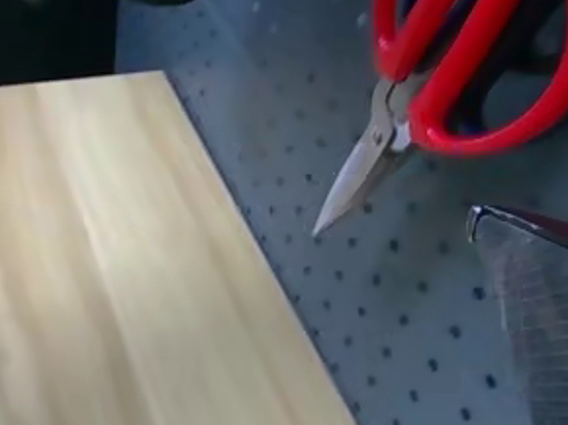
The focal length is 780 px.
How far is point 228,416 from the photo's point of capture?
398 mm

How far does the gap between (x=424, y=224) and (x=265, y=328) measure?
141 millimetres

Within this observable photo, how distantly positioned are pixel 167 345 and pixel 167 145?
0.169 meters

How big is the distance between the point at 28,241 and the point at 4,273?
0.028 m

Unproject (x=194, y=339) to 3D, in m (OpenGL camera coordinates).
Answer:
(-0.049, -0.070, -0.426)

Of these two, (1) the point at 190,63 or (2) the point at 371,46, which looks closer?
(2) the point at 371,46

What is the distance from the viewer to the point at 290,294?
1.499ft

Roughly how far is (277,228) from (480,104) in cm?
22.5

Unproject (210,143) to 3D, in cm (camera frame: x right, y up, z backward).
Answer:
(-5.1, 4.8, -53.5)

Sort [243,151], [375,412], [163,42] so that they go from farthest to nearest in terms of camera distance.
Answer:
[163,42] > [243,151] > [375,412]

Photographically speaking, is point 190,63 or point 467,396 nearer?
point 467,396

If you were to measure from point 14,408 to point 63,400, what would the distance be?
25mm

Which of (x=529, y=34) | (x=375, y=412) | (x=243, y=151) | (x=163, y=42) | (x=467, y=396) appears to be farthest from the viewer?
(x=163, y=42)

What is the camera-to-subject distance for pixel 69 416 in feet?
1.235

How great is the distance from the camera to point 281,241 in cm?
45.8

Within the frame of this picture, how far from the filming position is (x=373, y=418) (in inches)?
15.65

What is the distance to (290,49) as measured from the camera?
41.1 cm

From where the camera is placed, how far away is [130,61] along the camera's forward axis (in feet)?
2.186

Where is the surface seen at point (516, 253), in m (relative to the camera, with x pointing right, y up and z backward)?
(0.028, -0.005, -0.103)

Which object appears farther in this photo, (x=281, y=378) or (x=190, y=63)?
(x=190, y=63)

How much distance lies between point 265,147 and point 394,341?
0.145m

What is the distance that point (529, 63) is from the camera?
23.7 cm

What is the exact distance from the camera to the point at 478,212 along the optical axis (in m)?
0.114
